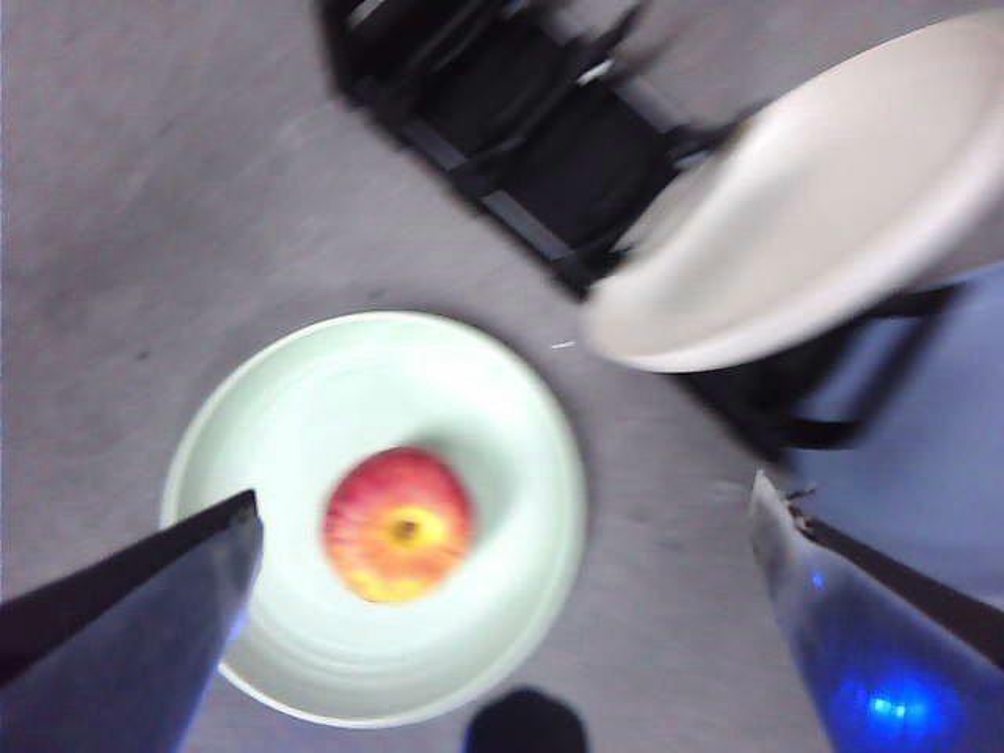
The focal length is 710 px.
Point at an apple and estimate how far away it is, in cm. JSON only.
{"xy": [399, 524], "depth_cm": 30.9}
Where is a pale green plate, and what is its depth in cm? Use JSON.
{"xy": [356, 385], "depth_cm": 37.5}
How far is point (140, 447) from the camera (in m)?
0.36
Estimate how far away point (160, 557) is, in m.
0.08
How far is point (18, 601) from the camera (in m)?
0.07
